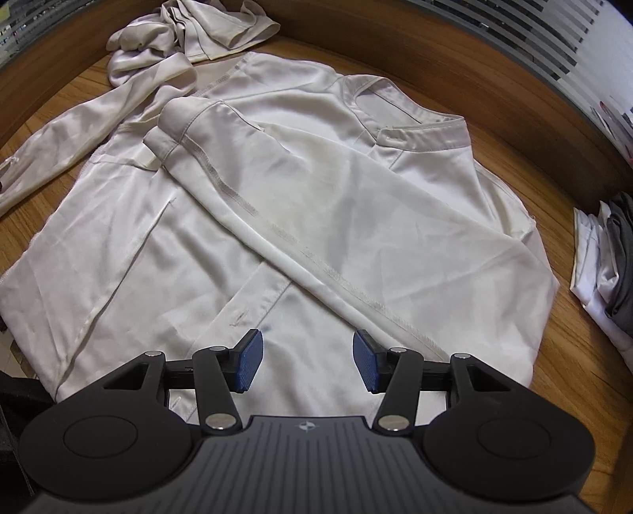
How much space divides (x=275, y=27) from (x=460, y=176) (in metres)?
0.385

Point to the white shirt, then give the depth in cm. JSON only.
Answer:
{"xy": [316, 205], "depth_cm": 25.7}

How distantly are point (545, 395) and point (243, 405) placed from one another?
1.000ft

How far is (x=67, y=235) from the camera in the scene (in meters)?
0.221

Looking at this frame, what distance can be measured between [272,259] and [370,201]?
0.354 feet

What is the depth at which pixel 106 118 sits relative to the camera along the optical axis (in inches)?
10.72

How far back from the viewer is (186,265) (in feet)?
0.747

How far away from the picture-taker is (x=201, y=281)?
225 mm

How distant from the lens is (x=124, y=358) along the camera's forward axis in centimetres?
19.2

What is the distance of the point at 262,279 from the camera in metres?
0.229

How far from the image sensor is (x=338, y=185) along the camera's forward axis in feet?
0.878

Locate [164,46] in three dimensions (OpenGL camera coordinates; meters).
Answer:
(-0.222, 0.342, -0.318)

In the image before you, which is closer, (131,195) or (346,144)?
(131,195)

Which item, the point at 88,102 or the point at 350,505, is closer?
the point at 350,505

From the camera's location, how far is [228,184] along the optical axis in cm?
25.6

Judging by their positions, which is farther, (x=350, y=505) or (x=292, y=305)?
(x=292, y=305)

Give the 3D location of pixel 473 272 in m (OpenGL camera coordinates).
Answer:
(0.158, -0.005, -0.250)

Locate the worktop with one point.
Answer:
[573, 356]

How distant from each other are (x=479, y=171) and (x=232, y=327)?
31.4 cm
